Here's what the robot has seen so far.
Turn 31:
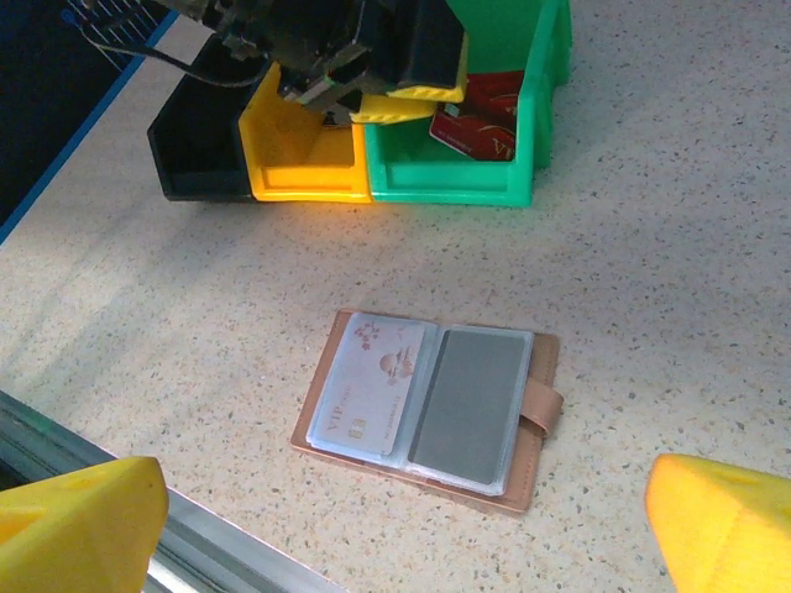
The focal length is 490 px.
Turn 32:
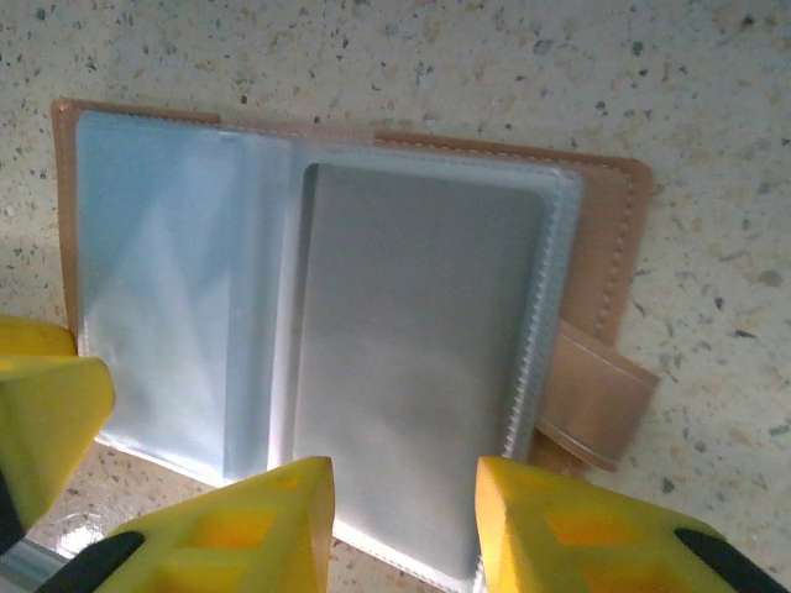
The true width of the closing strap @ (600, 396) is 1 inch.
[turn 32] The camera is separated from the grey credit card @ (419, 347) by 4 inches.
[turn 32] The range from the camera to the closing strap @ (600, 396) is 4 inches.
